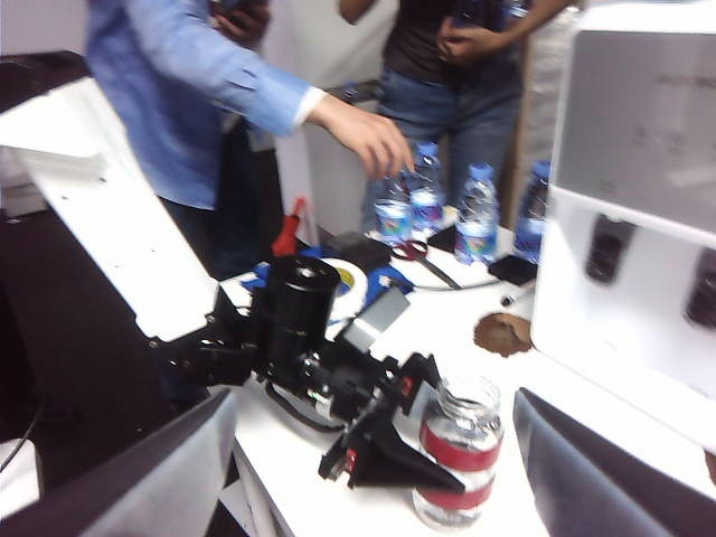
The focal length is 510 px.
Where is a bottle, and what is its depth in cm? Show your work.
Pixel: (478, 212)
Edges: (473, 260), (482, 162)
Apparent size = √((482 − 473)² + (260 − 162)²) = 98 px
Actual size ≈ 15.7 cm
Depth = focal length × actual size / apparent size = 510 × 15.7 / 98 = 81.7 cm
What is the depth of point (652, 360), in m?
0.564
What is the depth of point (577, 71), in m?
0.463
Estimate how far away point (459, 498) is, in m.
0.391
